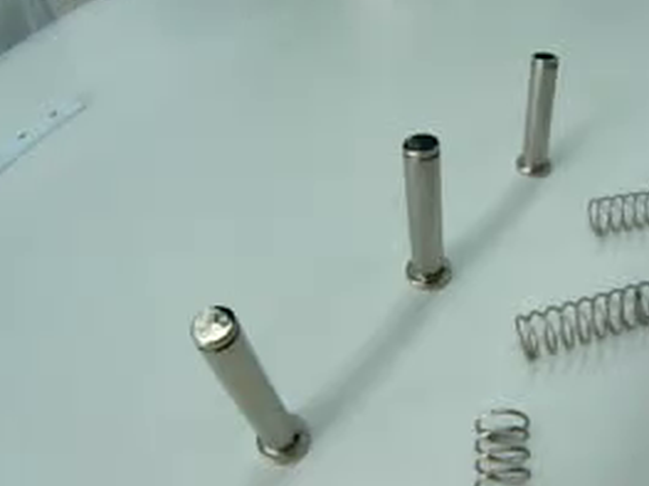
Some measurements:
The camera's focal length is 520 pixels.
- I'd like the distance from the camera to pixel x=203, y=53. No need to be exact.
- 0.44 m
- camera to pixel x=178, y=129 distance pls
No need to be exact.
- 0.33 m
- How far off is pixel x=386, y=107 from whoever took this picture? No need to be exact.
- 0.30 m
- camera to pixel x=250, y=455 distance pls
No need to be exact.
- 0.15 m
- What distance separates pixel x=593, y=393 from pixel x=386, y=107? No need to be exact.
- 0.21 m
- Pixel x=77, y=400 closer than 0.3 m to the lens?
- yes
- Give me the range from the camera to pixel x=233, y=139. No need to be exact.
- 0.30 m
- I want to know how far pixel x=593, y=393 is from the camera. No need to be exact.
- 0.14 m
